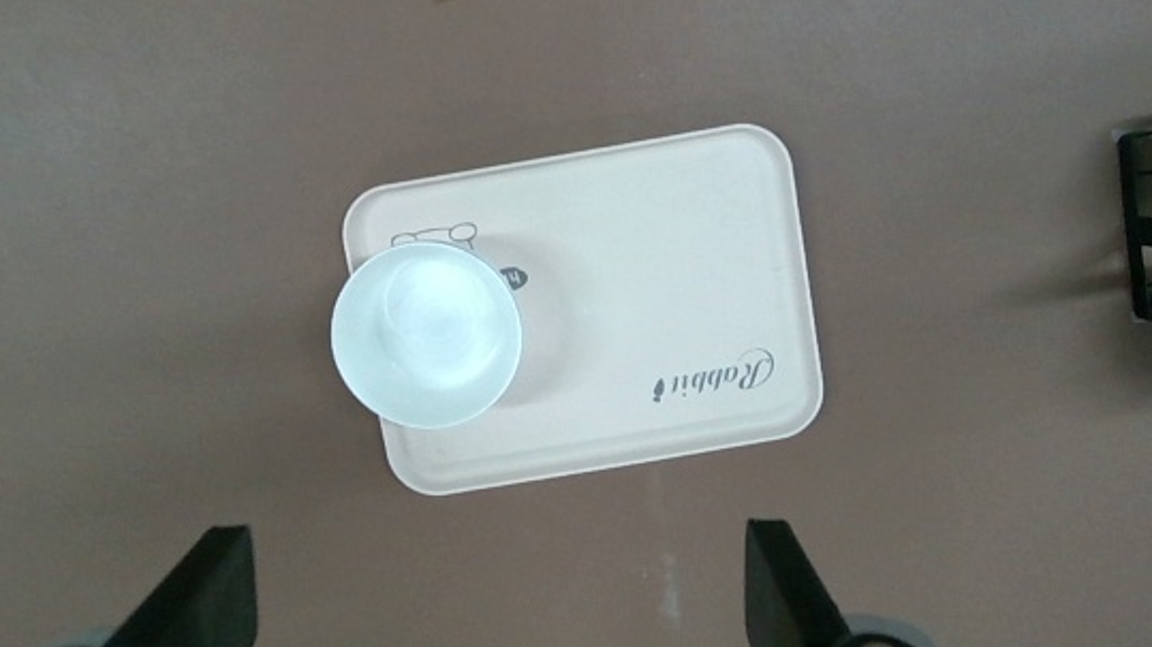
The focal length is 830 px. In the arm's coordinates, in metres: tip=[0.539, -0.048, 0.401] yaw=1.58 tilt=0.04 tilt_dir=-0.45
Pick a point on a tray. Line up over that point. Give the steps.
Tray: pixel (650, 257)
Going straight down, the gripper lands at: (552, 241)
Gap right in the picture ≈ 0.067 m
Gap up in the picture ≈ -0.012 m
Picture right, in the arm's axes = (cos(yaw), sin(yaw)) = (cos(1.58), sin(1.58)) = (-0.009, 1.000)
Picture up, in the arm's axes = (-sin(yaw), cos(yaw)) = (-1.000, -0.009)
Move = gap right × picture right + gap up × picture up = 0.067 × (-0.009, 1.000) + (-0.012) × (-1.000, -0.009) = (0.011, 0.067) m
Target = tip + move = (0.539, -0.048) + (0.011, 0.067) = (0.550, 0.019) m
Distance to move = √(0.011² + 0.067²) = 0.068 m
Already lined up (within 0.02 m)? 0.068 ≥ 0.02, so no
